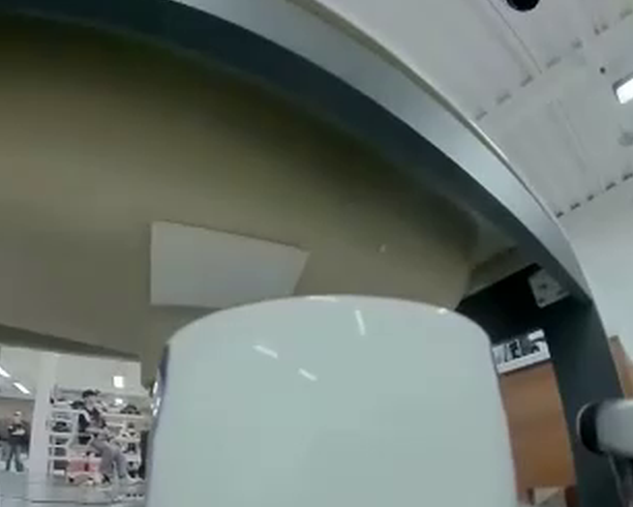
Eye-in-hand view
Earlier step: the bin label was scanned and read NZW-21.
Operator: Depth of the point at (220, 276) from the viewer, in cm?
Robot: Roughly 17.3 cm.
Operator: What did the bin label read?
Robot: It read NZW-21.
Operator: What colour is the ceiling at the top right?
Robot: The ceiling is white.
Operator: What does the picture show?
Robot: A large glossy white object sits close to the camera beneath a curved dark-edged surface, with a bright room, shelves and people in the background.
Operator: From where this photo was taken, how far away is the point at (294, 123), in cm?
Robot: Roughly 15.3 cm.
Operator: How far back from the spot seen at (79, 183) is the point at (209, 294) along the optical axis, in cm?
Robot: Roughly 4.8 cm.
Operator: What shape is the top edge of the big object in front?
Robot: Its top edge is curved and rounded.
